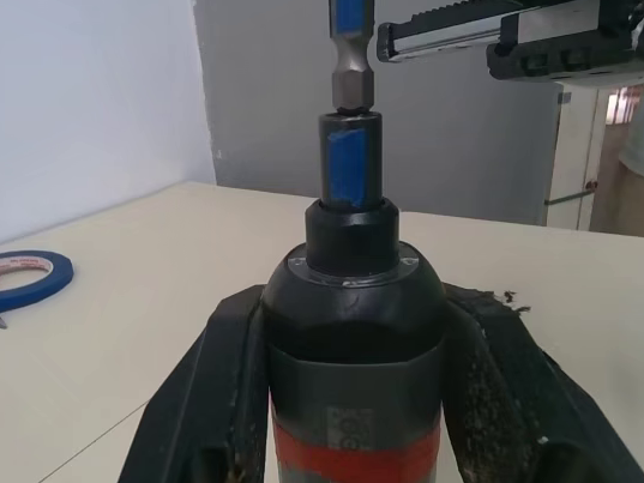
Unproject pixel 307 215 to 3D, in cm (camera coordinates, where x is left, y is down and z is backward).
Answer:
(0.2, -0.4, -8.2)

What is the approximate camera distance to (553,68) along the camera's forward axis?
0.403 ft

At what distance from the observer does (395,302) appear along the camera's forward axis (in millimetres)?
74

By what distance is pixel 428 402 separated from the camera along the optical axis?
3.18 inches

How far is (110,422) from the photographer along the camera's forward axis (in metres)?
0.26

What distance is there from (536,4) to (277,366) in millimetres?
110

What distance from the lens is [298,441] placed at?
0.08 metres

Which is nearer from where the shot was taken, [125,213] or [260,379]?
[260,379]

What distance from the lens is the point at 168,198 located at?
0.72m

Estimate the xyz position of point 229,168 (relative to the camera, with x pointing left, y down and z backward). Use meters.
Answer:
(0.164, -0.129, -0.840)

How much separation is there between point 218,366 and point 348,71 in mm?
49

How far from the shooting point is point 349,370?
0.07 meters

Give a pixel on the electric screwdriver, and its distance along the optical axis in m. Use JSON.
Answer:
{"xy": [356, 363], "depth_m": 0.074}

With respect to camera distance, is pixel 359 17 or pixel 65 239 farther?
pixel 65 239

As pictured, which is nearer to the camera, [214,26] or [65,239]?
[65,239]

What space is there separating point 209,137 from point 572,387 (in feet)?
2.72

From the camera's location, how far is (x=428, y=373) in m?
0.08

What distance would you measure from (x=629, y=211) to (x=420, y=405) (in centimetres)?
102.2
